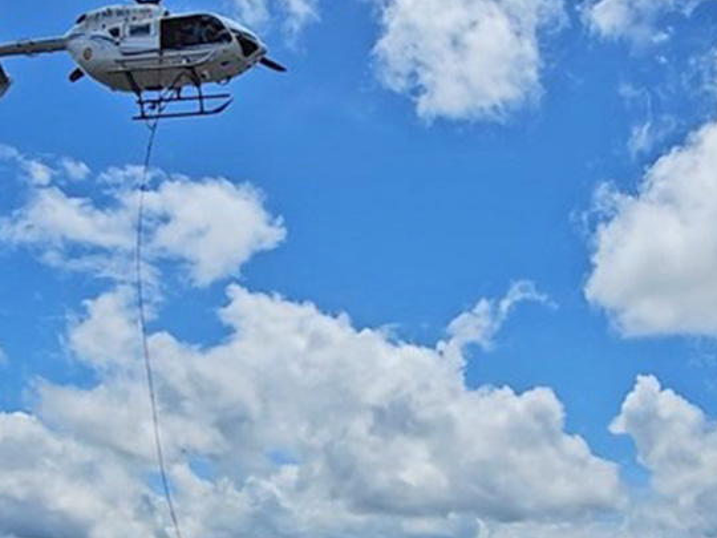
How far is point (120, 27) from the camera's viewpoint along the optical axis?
2691 centimetres

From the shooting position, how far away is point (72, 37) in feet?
91.2

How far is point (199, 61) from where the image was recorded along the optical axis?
86.7 ft

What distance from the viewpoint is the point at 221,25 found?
86.6 feet
